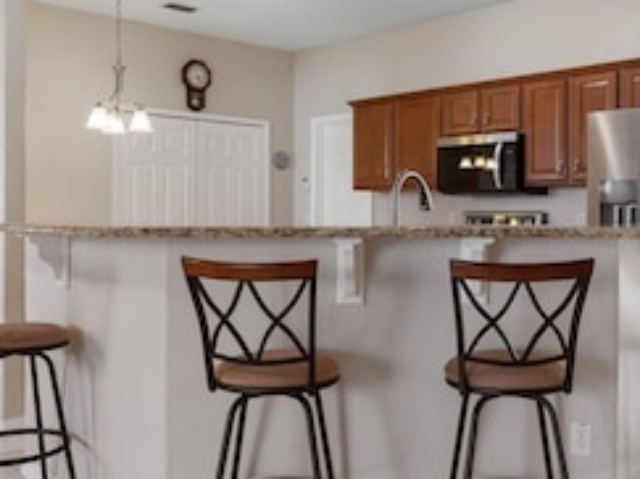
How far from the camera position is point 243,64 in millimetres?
7128

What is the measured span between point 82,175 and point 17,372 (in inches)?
93.0

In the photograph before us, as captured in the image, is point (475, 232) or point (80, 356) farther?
point (80, 356)

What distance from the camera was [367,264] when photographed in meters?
2.53

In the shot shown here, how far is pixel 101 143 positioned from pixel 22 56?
82.4 inches

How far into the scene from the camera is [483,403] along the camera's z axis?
2.31 m

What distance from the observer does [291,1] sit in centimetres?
577

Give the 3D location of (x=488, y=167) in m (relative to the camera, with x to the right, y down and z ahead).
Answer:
(1.24, -0.53, 5.59)

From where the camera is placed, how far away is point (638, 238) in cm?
233

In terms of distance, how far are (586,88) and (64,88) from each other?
3.79 metres

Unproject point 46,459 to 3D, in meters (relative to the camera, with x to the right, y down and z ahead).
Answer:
(-1.03, 0.84, 3.11)

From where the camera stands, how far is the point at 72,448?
10.2ft

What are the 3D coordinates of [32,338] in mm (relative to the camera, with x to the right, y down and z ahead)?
(-1020, 352, 2922)

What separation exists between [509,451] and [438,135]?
3918 mm

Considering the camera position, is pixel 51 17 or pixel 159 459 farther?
pixel 51 17

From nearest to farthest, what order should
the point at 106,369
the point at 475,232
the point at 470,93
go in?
the point at 475,232 < the point at 106,369 < the point at 470,93

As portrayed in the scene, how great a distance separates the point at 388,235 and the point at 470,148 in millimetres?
3503

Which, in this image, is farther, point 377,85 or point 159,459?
point 377,85

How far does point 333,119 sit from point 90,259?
4.46m

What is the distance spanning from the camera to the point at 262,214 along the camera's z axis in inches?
285

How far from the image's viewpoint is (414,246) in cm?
251

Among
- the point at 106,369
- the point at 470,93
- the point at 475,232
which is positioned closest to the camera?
the point at 475,232

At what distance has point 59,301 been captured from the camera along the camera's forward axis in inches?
126
